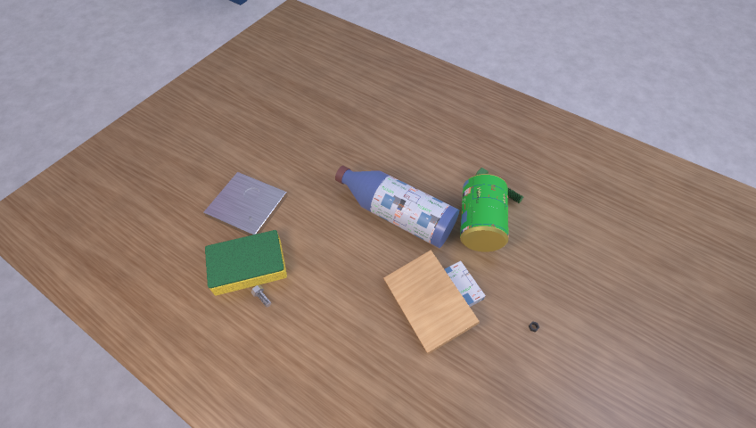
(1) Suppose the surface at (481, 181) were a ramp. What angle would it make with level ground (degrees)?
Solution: 19
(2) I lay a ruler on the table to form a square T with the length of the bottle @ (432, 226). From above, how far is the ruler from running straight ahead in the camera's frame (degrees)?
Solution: 32
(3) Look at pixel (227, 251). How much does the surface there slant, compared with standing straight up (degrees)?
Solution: 90
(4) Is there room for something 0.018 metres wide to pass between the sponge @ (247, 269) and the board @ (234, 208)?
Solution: No
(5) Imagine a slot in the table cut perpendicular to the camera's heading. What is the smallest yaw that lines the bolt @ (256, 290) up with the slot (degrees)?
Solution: 48
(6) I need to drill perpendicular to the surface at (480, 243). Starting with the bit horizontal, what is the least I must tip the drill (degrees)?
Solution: 0
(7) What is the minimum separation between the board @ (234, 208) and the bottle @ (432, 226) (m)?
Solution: 0.090
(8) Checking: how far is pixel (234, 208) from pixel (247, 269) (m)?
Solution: 0.137
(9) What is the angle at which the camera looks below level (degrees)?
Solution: 56
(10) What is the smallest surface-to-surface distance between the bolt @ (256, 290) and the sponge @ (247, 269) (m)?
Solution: 0.004
